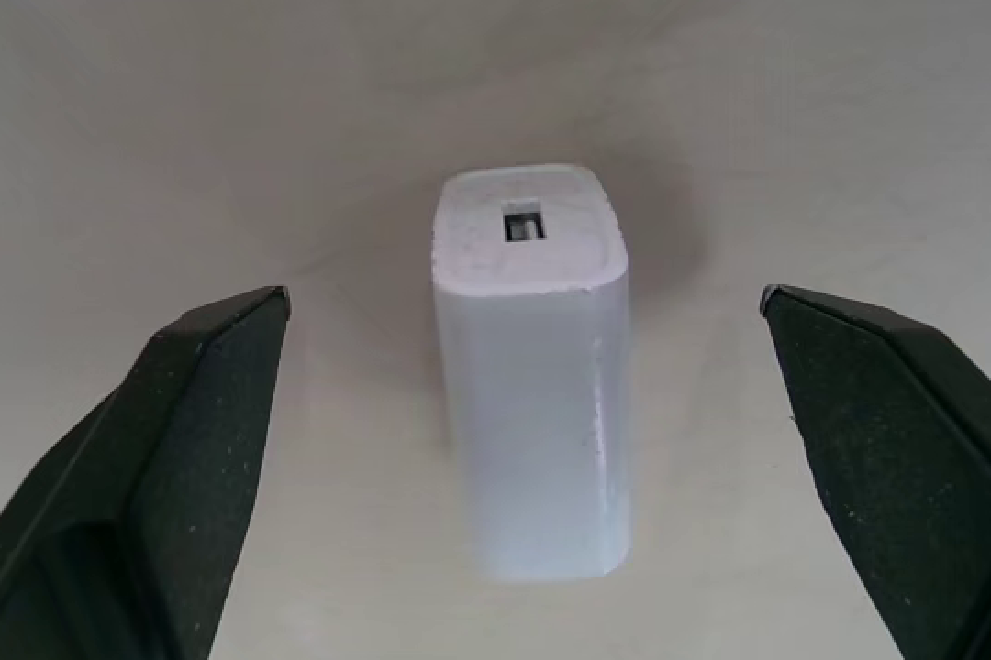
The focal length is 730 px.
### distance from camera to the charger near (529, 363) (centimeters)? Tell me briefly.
The depth of the charger near (529, 363) is 9.3 cm.

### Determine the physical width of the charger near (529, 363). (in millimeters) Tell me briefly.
The breadth of the charger near (529, 363) is about 24 mm.

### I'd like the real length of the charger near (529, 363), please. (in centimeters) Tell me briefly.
Judging from the image, the charger near (529, 363) is about 6.2 cm long.

